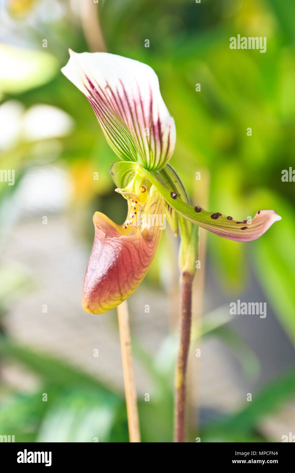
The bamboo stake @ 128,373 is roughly 0.3 cm across.
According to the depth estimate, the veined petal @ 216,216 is 21.8 cm from the camera.
